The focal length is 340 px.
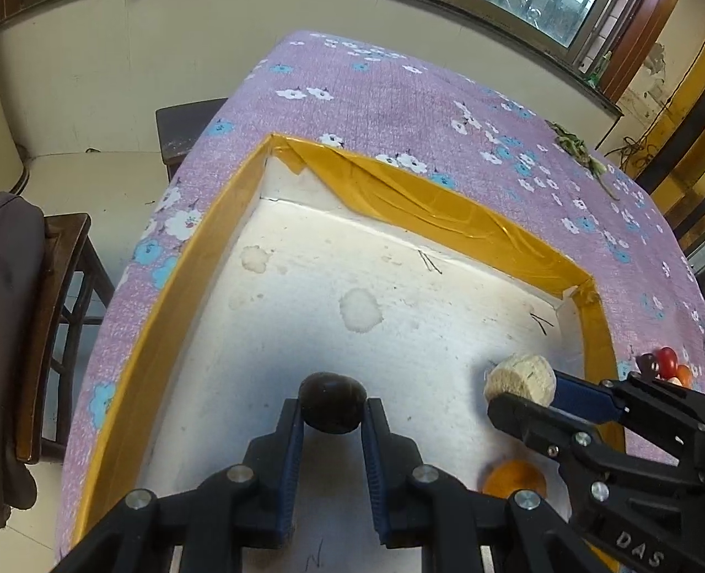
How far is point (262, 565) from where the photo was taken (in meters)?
0.089

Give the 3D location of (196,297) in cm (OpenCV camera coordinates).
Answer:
(-6.0, 0.3, 12.2)

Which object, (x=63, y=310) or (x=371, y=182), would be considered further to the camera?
(x=63, y=310)

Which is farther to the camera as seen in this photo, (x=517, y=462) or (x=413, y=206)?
(x=413, y=206)

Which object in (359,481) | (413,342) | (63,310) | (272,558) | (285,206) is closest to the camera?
(272,558)

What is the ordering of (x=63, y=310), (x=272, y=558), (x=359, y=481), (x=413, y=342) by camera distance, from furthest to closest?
(x=63, y=310) → (x=413, y=342) → (x=359, y=481) → (x=272, y=558)

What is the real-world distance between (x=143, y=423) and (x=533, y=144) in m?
0.526

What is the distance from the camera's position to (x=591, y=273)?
0.266 meters

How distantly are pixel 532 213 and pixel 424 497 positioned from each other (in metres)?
0.295

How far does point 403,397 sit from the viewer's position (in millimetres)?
146

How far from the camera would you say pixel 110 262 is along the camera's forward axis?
2.954 feet

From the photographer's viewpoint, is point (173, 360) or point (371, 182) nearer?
point (173, 360)

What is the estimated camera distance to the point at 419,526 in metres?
0.061

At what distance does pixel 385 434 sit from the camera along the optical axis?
0.304 feet

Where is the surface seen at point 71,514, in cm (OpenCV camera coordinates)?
(-11.0, 8.7, 7.5)

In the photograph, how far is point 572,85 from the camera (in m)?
0.936

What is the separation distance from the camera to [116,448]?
0.071 meters

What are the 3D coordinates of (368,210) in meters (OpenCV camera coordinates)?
(0.009, -0.043, 0.187)

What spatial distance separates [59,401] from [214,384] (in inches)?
20.18

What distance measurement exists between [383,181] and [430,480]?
14.4cm

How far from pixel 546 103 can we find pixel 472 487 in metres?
1.412

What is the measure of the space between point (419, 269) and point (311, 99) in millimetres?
202

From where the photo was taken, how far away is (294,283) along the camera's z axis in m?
0.160
